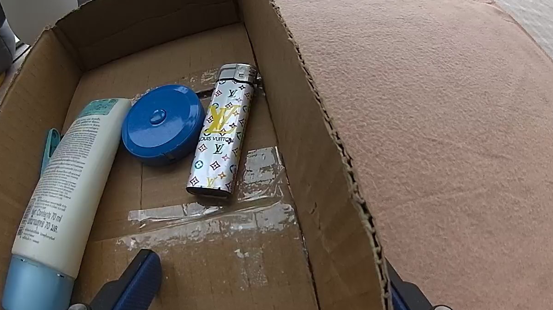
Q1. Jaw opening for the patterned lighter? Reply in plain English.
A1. In reality, the patterned lighter is 1.0 inches wide.

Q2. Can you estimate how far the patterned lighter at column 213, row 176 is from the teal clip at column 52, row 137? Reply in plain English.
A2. The distance from the teal clip at column 52, row 137 to the patterned lighter at column 213, row 176 is 6.0 inches.

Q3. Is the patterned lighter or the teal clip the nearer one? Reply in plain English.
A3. In this photo, of the patterned lighter and the teal clip, the one closer to the camera is the patterned lighter.

